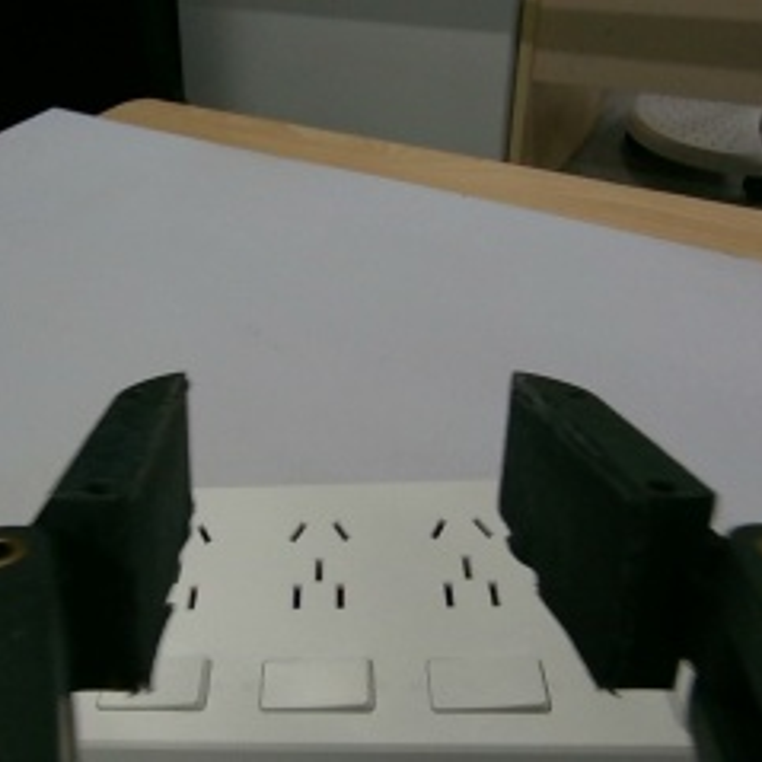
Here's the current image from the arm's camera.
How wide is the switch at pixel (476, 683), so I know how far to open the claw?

It measures about 1.2cm.

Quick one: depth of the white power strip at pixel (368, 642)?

18.9cm.

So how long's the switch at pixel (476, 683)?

I make the switch at pixel (476, 683) about 2.8cm.

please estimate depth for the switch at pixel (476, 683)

It's about 17.7cm away.

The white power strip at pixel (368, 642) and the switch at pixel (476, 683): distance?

Looks like 3.0cm.

